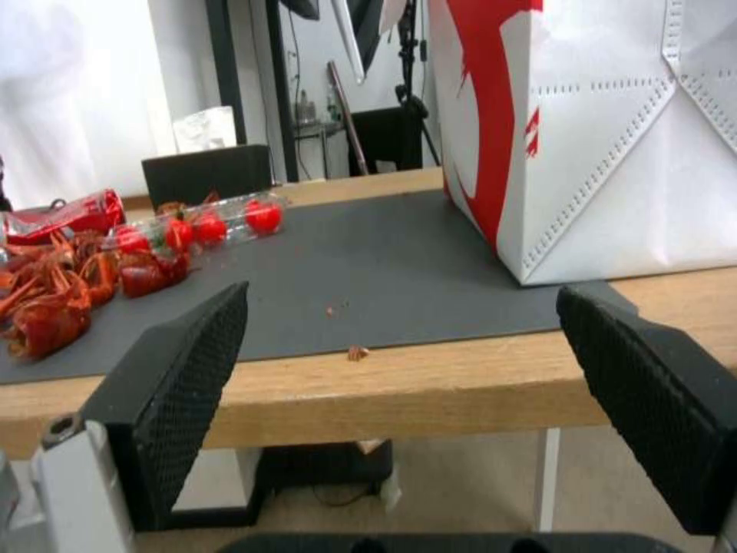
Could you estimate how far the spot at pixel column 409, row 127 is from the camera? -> About 220.0 centimetres
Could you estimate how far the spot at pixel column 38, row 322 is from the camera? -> About 25.0 centimetres
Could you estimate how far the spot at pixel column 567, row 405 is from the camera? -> About 17.3 centimetres
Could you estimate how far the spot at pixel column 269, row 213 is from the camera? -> About 46.6 centimetres
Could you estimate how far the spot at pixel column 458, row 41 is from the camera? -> About 29.7 centimetres
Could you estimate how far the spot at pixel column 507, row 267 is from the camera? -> About 27.3 centimetres
